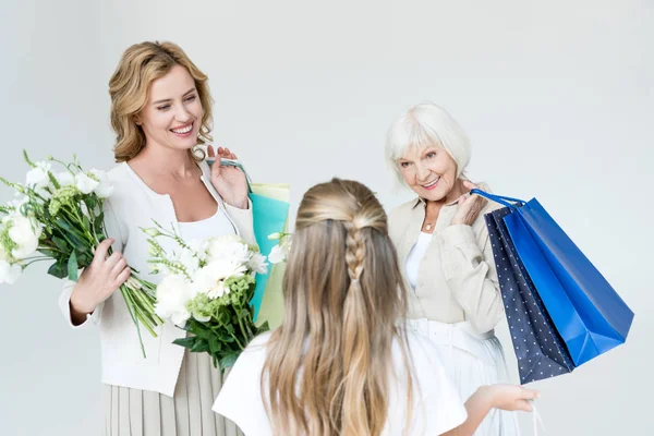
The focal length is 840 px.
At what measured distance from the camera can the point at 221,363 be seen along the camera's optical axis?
7.20ft

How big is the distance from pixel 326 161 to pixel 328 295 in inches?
154

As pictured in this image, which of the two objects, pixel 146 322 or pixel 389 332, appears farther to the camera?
pixel 146 322

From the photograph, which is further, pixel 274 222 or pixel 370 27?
pixel 370 27

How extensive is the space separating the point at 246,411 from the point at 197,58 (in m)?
4.12

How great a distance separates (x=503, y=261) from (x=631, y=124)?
3806 millimetres

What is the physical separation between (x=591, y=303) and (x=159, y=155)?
1338mm

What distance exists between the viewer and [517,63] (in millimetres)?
5750

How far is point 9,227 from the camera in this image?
83.0 inches

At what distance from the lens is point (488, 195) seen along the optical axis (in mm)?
2467

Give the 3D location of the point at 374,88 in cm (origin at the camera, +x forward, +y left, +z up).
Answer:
(571, -32, 88)

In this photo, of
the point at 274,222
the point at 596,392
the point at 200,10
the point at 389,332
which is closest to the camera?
the point at 389,332

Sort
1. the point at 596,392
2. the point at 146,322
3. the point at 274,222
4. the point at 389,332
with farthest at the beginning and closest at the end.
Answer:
the point at 596,392 → the point at 274,222 → the point at 146,322 → the point at 389,332

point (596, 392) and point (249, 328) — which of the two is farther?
point (596, 392)

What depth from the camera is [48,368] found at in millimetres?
5066

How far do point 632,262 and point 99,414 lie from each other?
361 cm

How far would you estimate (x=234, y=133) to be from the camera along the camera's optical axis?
5.71 m

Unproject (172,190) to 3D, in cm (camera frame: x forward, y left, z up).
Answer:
(254, 47, 8)

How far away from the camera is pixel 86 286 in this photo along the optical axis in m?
2.22

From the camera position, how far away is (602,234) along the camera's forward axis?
5.79 meters

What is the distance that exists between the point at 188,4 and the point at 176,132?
333 centimetres

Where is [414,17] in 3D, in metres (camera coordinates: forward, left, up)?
(5.70, -0.60, 1.36)

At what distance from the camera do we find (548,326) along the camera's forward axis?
7.70 feet
